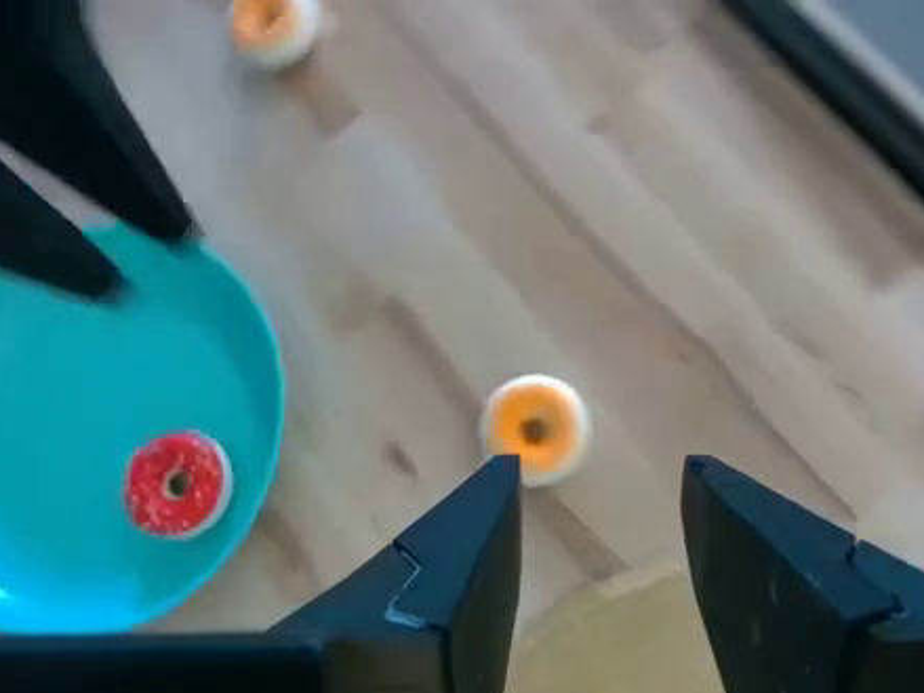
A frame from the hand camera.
A crop window is centered on the tiny red donut at (177, 483). To re-center it on the tiny yellow donut at (537, 418), which way should it slide, right or left?
=> Right.
Would sliding the tiny yellow donut at (537, 418) a little rightward in the image bring it nearer to the tiny red donut at (177, 483)?
=> No.
